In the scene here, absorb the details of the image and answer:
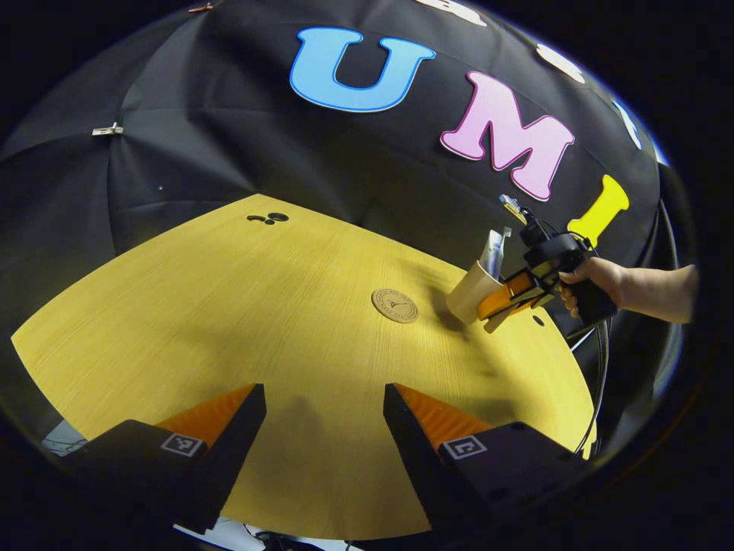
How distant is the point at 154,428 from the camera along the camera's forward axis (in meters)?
0.054

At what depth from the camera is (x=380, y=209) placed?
0.665m

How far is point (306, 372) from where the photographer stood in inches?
9.38

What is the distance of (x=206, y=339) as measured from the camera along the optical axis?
0.699 feet

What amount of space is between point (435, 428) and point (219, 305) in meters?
0.278

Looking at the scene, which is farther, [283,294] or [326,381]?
[283,294]

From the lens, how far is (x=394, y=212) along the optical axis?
667 millimetres

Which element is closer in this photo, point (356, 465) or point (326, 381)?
point (356, 465)

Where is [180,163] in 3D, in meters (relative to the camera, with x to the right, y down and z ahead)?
(-0.500, -0.368, 0.466)

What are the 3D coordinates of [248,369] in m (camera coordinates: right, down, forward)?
(-0.116, 0.108, 0.209)

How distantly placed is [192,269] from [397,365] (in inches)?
12.89

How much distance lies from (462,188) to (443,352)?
1.552ft

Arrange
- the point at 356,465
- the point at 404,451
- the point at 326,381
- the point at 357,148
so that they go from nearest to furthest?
the point at 404,451
the point at 356,465
the point at 326,381
the point at 357,148

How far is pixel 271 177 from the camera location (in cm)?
60.8

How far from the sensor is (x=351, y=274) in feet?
1.519

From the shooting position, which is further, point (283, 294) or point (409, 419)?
point (283, 294)

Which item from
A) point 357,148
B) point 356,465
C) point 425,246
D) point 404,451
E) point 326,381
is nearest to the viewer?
point 404,451

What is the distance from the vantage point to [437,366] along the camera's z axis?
1.084ft

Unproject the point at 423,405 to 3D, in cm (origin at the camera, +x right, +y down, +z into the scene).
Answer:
(3.6, 8.3, 12.0)

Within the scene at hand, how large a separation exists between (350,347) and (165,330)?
225 millimetres

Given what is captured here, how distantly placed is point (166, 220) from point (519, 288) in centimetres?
85.7

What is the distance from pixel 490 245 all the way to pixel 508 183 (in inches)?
12.32

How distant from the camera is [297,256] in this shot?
0.442 m
